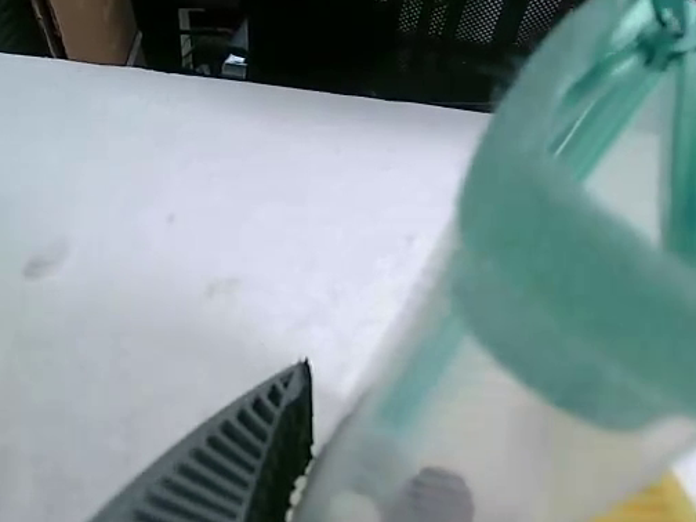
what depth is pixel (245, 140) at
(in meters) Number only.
0.416
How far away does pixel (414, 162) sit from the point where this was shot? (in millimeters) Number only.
426
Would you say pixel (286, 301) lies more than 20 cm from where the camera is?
Yes
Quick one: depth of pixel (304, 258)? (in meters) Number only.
0.345
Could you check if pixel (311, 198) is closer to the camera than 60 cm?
Yes
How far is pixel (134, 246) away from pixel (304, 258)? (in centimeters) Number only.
9.1
